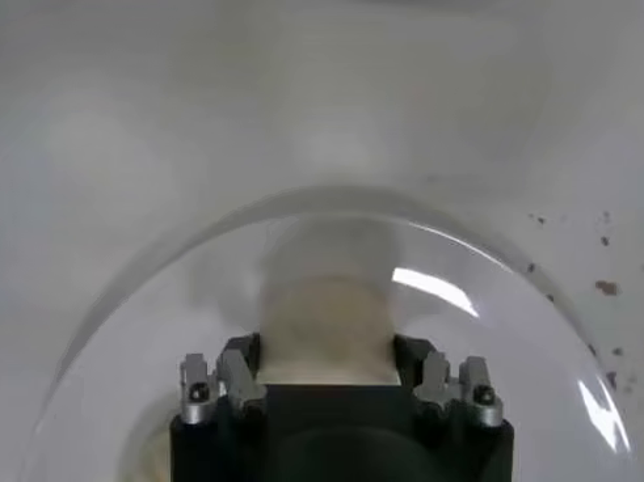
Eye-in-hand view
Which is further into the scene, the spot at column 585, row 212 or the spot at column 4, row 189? spot at column 585, row 212
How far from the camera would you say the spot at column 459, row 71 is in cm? 28.1
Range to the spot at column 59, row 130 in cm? 24.7
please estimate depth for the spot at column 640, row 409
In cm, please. 26.4
